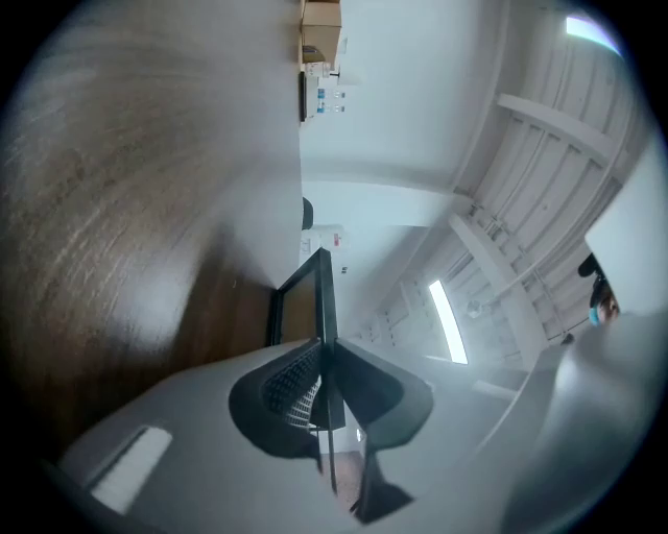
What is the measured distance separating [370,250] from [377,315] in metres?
2.859

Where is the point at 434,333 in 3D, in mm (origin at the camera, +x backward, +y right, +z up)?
(-2446, 1845, -1222)

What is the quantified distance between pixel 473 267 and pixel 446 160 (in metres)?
1.401

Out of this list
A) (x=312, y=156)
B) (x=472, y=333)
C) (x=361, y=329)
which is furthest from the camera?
(x=361, y=329)

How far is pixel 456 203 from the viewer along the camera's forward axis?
159.6 centimetres

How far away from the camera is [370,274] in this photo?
3.009 m

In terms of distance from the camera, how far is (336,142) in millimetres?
1210

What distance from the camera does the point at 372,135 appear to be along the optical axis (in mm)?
1170

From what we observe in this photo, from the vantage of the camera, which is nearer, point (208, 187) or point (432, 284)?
point (208, 187)

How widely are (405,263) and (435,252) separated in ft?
1.865

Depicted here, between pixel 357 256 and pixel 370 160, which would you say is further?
pixel 357 256

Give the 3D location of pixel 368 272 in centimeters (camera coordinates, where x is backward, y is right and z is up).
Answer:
(-295.5, 68.7, -12.8)

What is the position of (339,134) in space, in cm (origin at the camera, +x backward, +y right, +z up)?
(-115.0, 6.0, 116.5)

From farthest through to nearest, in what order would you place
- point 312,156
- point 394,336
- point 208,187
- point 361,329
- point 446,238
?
1. point 361,329
2. point 394,336
3. point 446,238
4. point 312,156
5. point 208,187

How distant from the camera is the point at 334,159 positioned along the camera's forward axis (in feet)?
4.401

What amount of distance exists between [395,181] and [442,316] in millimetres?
1649

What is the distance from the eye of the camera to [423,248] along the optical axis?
2.384 meters

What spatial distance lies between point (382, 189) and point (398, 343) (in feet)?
12.619

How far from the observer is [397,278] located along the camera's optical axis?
3.187 m

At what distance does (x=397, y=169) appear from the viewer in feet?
4.756

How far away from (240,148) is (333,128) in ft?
4.924

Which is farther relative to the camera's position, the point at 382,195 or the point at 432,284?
the point at 432,284

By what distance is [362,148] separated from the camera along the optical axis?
4.179 feet
